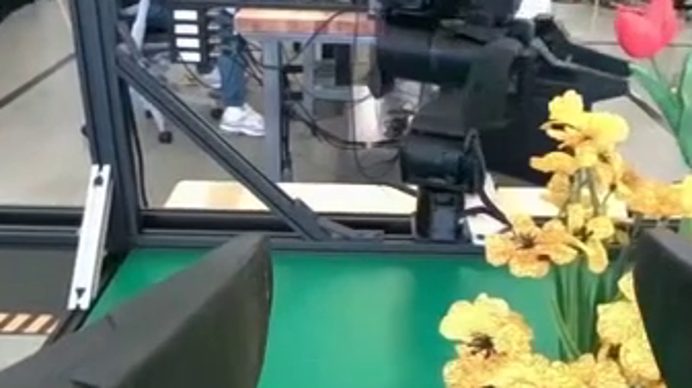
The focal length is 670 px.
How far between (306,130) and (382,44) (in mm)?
2240

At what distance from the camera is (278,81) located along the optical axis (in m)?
2.14

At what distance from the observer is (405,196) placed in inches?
34.91

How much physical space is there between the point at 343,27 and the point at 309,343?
1.56 meters

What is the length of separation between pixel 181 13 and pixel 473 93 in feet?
5.95

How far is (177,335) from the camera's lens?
75 millimetres

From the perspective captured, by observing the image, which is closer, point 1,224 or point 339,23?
point 1,224

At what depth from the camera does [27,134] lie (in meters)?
3.32

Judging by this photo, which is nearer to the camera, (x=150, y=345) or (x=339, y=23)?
(x=150, y=345)

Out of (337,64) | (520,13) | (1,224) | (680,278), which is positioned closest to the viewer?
(680,278)

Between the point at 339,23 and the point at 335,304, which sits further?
the point at 339,23

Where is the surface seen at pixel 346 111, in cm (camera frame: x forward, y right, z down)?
(281.1, 0.4, -34.9)

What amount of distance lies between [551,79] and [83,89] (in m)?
0.47

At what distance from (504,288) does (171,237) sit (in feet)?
1.25

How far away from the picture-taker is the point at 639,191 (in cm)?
36.6

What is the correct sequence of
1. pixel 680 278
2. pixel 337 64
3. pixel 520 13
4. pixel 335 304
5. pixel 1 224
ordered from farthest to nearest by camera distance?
pixel 337 64 → pixel 1 224 → pixel 335 304 → pixel 520 13 → pixel 680 278

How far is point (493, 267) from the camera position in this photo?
74.6 cm

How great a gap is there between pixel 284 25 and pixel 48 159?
1550mm

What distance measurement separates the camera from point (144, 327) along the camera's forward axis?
0.07m

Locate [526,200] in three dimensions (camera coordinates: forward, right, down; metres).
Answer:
(0.893, 0.245, 0.008)

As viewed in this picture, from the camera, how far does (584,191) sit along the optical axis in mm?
347

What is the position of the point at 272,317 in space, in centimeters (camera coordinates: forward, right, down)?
(67.4, -7.2, 12.1)

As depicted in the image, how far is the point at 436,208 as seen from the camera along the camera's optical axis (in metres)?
0.75
